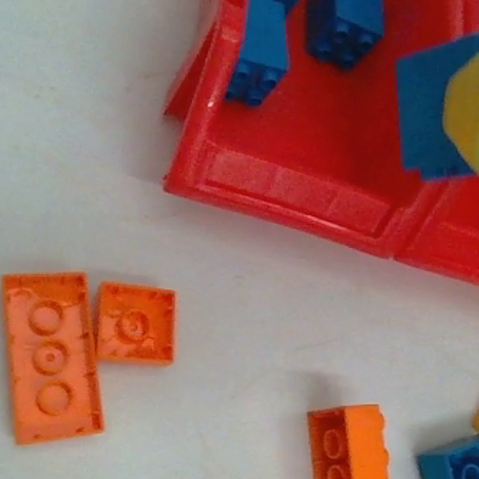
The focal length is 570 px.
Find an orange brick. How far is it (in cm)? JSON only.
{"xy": [45, 306], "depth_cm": 22.0}
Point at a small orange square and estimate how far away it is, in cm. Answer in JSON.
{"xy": [134, 330], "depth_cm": 23.5}
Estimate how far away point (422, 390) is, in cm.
30.7
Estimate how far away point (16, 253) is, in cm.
22.8
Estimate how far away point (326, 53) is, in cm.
32.0
